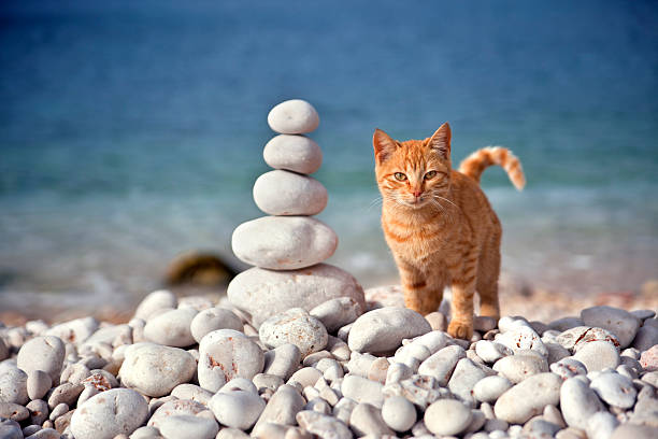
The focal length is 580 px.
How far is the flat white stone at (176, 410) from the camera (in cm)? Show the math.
Endpoints: (147, 423), (205, 406)
Physical size ~ 29.1 cm
Size in the image = sqrt((205 - 147)**2 + (423 - 406)**2) = 60 px
Distance = focal length * physical size / size in the image = 580 * 29.1 / 60 = 281.3 cm
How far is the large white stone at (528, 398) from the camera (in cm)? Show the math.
Endpoints: (495, 416), (562, 380)
Physical size ~ 33.2 cm
Size in the image = sqrt((562 - 495)**2 + (416 - 380)**2) = 76 px
Distance = focal length * physical size / size in the image = 580 * 33.2 / 76 = 253.4 cm
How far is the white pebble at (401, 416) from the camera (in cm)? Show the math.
Endpoints: (399, 395), (399, 432)
Physical size ~ 15.5 cm
Size in the image = 432 - 395 = 37 px
Distance = focal length * physical size / size in the image = 580 * 15.5 / 37 = 243.0 cm
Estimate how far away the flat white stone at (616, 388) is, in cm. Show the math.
Endpoints: (591, 387), (635, 388)
Physical size ~ 19.2 cm
Size in the image = sqrt((635 - 591)**2 + (388 - 387)**2) = 44 px
Distance = focal length * physical size / size in the image = 580 * 19.2 / 44 = 253.1 cm
